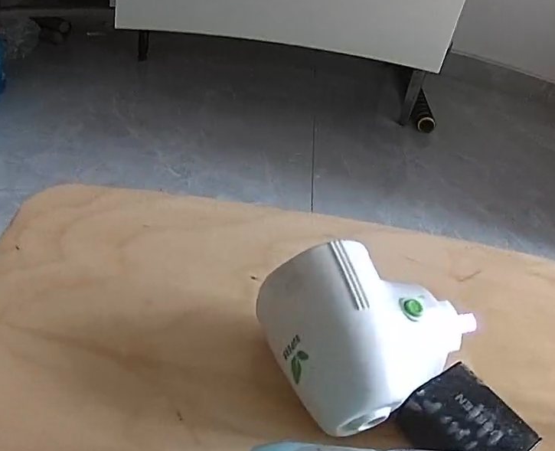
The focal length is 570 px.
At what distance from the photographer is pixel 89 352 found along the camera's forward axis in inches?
7.89

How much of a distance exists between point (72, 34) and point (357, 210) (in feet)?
2.936

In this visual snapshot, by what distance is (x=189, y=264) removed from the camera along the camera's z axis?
242 mm

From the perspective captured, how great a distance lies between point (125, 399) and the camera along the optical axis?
0.614 feet

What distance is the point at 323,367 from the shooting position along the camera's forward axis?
0.171 meters

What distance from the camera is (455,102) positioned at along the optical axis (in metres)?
1.300

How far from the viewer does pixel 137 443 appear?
0.174m

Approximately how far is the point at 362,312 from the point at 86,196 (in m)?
0.163

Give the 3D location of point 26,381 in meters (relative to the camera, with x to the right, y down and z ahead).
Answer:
(-0.092, 0.051, 0.187)

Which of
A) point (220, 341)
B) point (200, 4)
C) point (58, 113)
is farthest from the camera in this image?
point (58, 113)

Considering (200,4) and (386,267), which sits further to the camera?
(200,4)

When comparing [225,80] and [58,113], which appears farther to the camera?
[225,80]

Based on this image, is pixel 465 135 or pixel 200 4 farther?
pixel 465 135

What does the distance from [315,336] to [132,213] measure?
12.9 cm

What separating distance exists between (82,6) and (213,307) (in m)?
1.073

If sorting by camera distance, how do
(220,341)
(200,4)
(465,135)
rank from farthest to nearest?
(465,135)
(200,4)
(220,341)

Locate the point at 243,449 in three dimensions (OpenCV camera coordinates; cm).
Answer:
(-1.2, 7.3, 17.7)

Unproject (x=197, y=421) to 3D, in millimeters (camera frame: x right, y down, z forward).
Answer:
(-28, 65, 184)

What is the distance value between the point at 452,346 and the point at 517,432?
1.49 inches

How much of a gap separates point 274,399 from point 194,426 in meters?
0.030

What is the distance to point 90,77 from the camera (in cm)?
115.0

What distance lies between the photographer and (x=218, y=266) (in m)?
0.244

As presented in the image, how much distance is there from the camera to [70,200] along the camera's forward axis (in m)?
0.268
